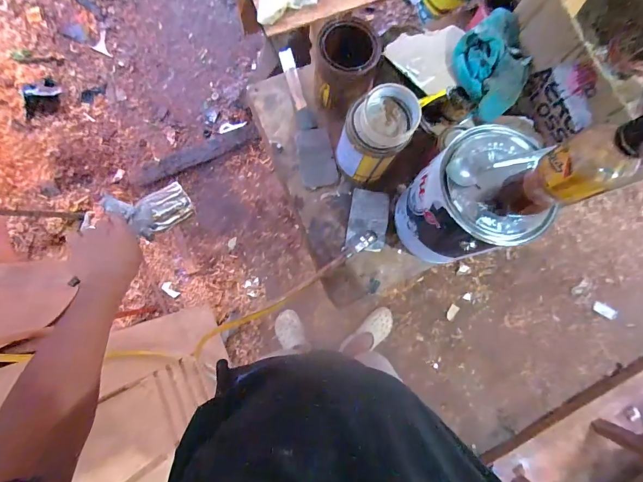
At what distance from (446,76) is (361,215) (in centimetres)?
27.3

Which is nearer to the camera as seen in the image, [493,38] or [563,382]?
[493,38]

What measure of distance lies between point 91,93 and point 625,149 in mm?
1765

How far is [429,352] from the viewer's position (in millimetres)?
1270

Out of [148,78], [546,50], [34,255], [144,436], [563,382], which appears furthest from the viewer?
[148,78]

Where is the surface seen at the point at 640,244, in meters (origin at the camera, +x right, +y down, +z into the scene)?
(1.336, 0.015, 1.364)

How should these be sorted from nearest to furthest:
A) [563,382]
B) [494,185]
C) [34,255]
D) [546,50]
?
[494,185], [546,50], [34,255], [563,382]

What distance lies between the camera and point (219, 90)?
1.459 m

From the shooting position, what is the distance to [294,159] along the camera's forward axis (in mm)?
614

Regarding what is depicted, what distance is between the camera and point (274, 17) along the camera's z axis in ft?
2.268

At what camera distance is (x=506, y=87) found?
1.740 feet

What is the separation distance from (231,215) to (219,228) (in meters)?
0.069

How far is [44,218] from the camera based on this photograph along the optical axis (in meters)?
1.191

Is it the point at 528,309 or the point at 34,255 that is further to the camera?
the point at 528,309

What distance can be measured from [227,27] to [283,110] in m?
1.165

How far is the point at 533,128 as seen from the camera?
563mm

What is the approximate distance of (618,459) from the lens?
1.119 meters

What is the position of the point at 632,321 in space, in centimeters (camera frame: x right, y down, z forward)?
(129.5, 33.4, 135.2)

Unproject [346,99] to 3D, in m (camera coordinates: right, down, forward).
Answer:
(0.043, -0.242, 0.559)

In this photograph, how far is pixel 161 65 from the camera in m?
1.446

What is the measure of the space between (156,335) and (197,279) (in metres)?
0.282

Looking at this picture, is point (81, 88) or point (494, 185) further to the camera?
point (81, 88)

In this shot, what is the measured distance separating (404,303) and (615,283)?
87.7 centimetres
